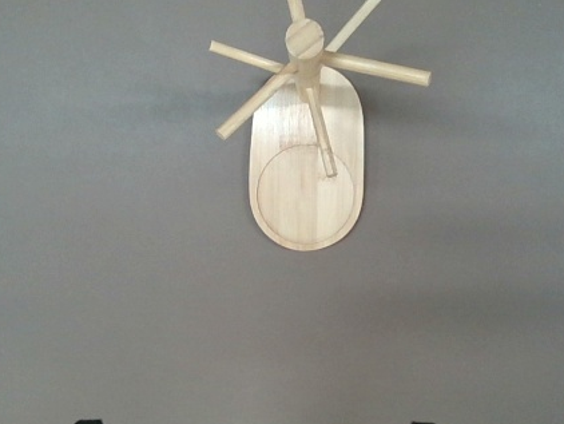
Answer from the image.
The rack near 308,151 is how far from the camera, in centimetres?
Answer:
approx. 62.5 cm
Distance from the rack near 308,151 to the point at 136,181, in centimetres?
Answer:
approx. 21.5 cm
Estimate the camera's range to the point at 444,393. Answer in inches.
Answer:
approx. 25.8 in
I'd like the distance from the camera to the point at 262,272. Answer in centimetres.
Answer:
approx. 65.2 cm
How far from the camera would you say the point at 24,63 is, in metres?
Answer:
approx. 0.642 m
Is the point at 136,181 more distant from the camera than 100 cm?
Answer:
nope
